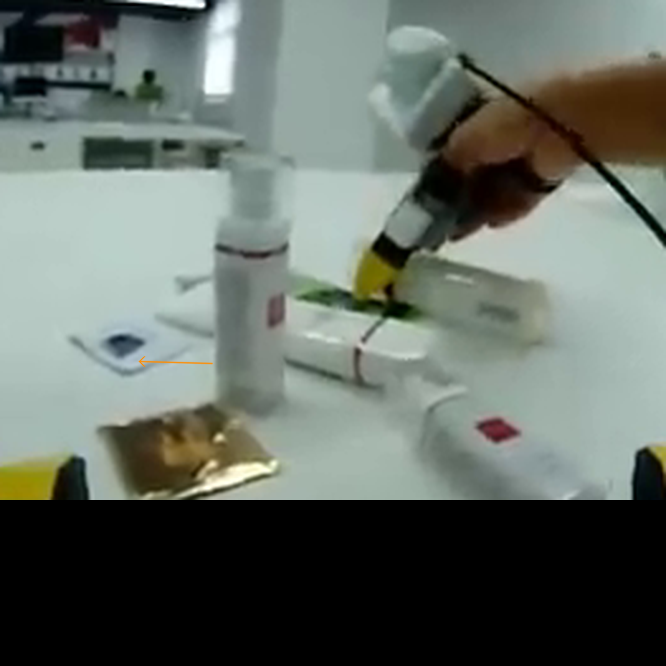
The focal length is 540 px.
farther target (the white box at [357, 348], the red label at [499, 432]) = the white box
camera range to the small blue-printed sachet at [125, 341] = 30.3 centimetres
